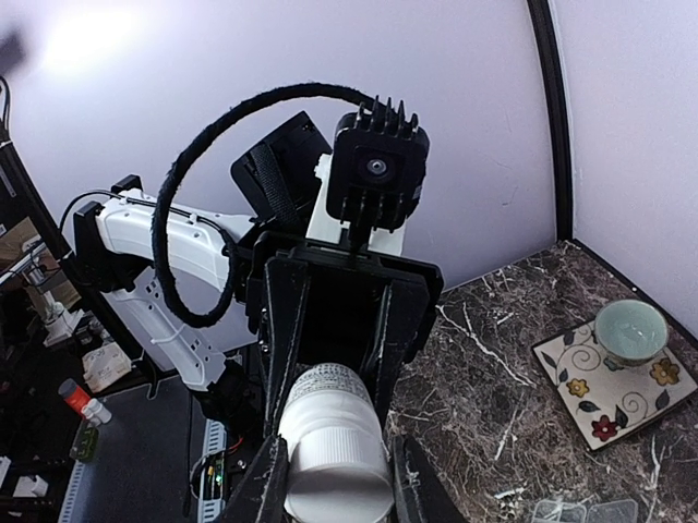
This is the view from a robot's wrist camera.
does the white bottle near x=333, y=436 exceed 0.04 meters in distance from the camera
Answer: yes
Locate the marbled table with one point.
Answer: x=480, y=414
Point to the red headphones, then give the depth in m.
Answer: I can't see the red headphones here.
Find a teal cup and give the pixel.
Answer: x=630, y=327
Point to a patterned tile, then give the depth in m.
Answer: x=584, y=401, 0.421 meters
